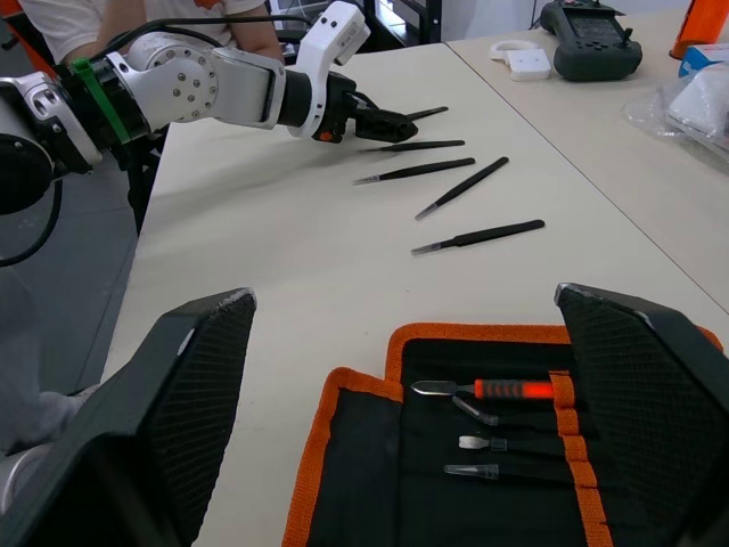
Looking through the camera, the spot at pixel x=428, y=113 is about 20 inches away.
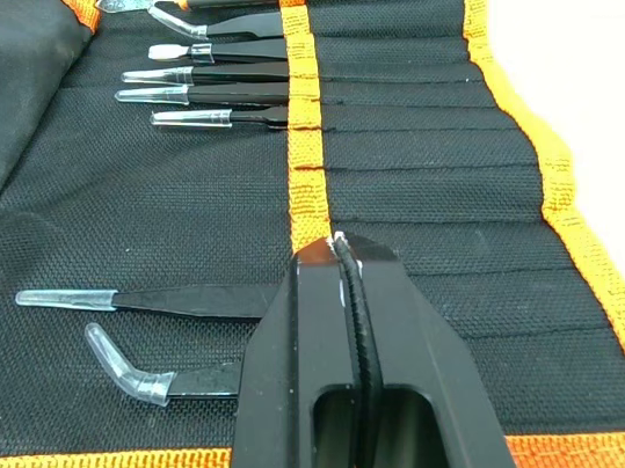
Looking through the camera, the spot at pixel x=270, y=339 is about 3 inches away.
